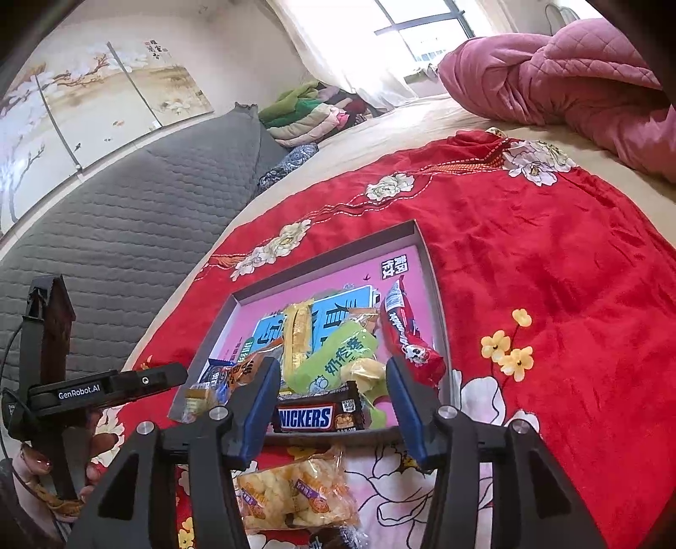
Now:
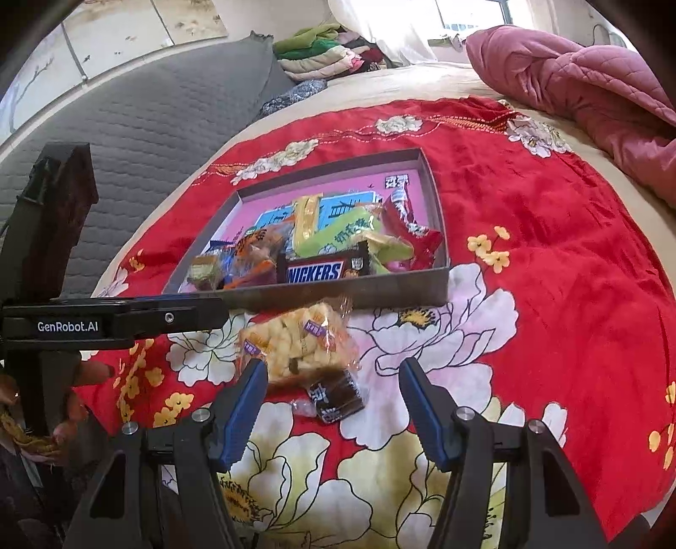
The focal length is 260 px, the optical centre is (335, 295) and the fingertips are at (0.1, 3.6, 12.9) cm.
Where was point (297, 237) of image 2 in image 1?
[286, 365]
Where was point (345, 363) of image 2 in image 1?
[340, 520]
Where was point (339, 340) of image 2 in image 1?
[333, 494]
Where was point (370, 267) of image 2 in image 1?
[363, 410]
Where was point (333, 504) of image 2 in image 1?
out of view
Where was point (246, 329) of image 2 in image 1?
[243, 476]
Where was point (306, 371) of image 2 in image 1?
[301, 527]
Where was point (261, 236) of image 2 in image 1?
[248, 369]
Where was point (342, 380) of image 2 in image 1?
[337, 539]
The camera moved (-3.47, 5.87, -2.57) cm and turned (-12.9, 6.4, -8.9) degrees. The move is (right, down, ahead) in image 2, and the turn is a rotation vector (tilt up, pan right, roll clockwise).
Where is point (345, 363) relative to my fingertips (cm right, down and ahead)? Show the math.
Same point in image 1: (340, 520)
Lens distortion: too large to triangulate
Depth by eye ~ 15.8 cm
Right of the camera = (x - centre x) * depth / focal length = (345 - 335) * 15.8 / 260 = 0.6 cm
Down from the camera = (y - centre y) * depth / focal length = (363 - 295) * 15.8 / 260 = 4.1 cm
From the fingertips = (right, down, depth) - fingertips = (0.6, 4.1, 15.8) - (0.1, 3.6, 12.9) = (0.5, 0.5, 2.9) cm
Between the fingers? no
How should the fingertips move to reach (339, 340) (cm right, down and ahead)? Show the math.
Same point in image 1: (333, 494)
Lens distortion: too large to triangulate
Depth by eye ~ 16.4 cm
Right of the camera = (x - centre x) * depth / focal length = (339 - 335) * 16.4 / 260 = 0.3 cm
Down from the camera = (y - centre y) * depth / focal length = (340 - 295) * 16.4 / 260 = 2.8 cm
From the fingertips = (right, down, depth) - fingertips = (0.3, 2.8, 16.4) - (0.1, 3.6, 12.9) = (0.2, -0.8, 3.5) cm
Between the fingers? no
